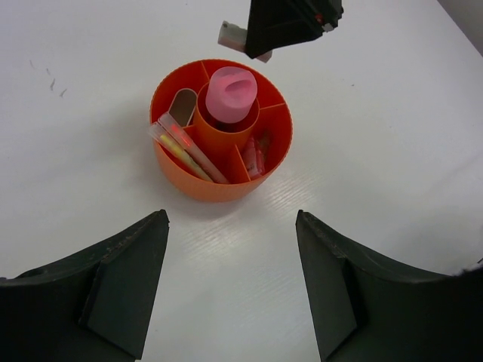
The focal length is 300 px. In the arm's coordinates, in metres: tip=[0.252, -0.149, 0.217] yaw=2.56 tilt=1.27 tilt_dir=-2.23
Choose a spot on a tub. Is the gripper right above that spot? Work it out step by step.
Tub: pixel (211, 188)
Going straight down, the gripper lands at: (198, 266)
Offset right in the image ≈ 0.004 m
Offset up in the image ≈ 0.068 m
Image right, in the arm's axes = (cos(yaw), sin(yaw)) = (cos(2.56), sin(2.56)) = (-0.836, 0.549)
Image up, in the arm's axes = (-sin(yaw), cos(yaw)) = (-0.549, -0.836)
Move = offset right × image right + offset up × image up = 0.004 × (-0.836, 0.549) + 0.068 × (-0.549, -0.836) = (-0.041, -0.055) m
New position = tip + move = (0.252, -0.149) + (-0.041, -0.055) = (0.211, -0.204) m
Length of the move = √((-0.041)² + (-0.055)²) = 0.069 m
Lined up (within 0.02 m)? 0.069 ≥ 0.02, so no
